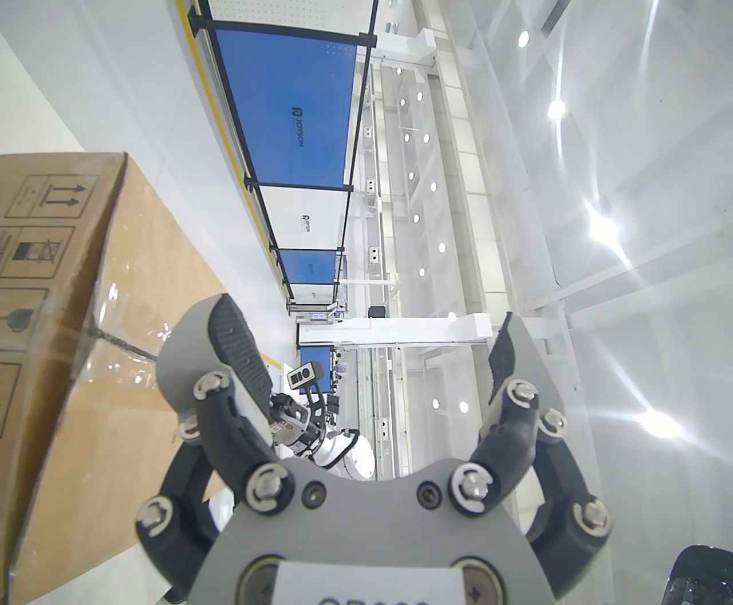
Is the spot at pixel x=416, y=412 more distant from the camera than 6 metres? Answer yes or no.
Yes

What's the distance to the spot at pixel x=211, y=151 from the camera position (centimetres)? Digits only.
205.0

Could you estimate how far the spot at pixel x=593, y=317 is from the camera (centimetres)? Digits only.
596.6

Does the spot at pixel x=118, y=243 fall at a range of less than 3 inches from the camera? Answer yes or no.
No

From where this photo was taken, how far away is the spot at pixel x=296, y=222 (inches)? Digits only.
145.3

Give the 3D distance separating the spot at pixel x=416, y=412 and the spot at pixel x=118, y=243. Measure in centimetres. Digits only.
1073.4

